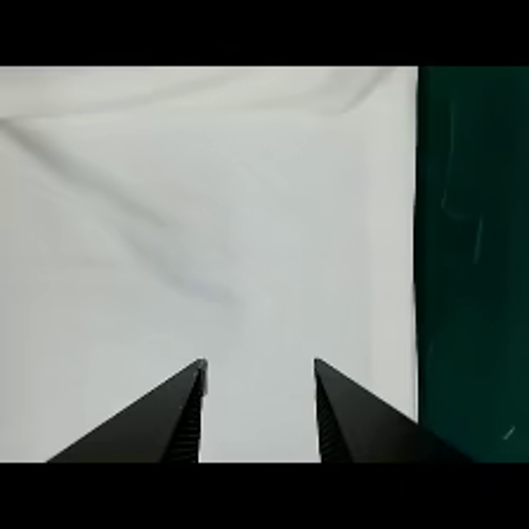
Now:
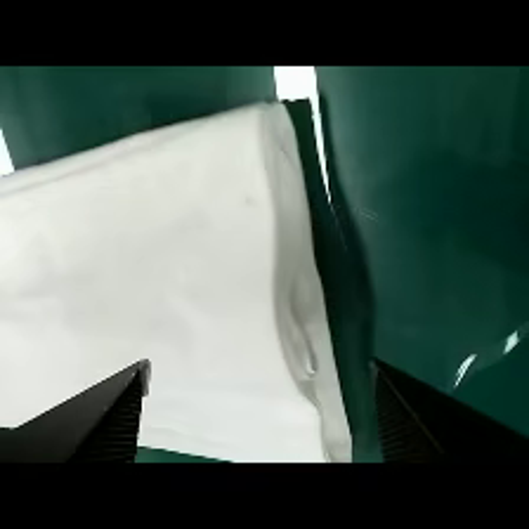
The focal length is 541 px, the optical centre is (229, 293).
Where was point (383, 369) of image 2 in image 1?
on the gripper
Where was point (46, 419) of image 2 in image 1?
on the gripper
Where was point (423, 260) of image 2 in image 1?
out of view
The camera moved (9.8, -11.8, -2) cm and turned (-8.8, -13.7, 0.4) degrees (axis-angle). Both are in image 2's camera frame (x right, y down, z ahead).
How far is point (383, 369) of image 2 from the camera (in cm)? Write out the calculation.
Same point in image 1: it moves with the camera, so can't triangulate
Estimated depth ≈ 17.3 cm
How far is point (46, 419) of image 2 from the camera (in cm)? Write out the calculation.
Same point in image 1: it moves with the camera, so can't triangulate
Estimated depth ≈ 11.9 cm
